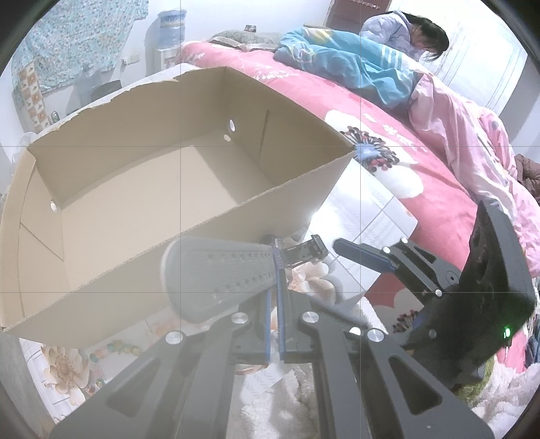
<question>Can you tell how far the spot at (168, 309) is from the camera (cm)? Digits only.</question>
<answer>16.5</answer>
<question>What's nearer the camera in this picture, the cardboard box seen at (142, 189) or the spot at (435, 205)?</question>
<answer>cardboard box seen at (142, 189)</answer>
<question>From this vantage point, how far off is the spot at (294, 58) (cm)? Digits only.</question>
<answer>51.2</answer>
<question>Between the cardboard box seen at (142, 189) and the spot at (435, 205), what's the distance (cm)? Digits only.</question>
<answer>45.0</answer>
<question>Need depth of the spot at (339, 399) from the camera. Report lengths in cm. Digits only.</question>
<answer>3.8</answer>
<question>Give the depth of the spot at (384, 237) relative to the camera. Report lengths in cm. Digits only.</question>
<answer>23.6</answer>
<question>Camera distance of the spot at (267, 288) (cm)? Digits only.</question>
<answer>9.0</answer>
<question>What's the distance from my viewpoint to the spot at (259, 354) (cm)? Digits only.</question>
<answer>6.6</answer>
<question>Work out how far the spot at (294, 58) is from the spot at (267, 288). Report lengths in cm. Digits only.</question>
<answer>72.4</answer>
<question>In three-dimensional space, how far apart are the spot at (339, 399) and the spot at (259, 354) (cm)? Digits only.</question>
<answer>3.6</answer>
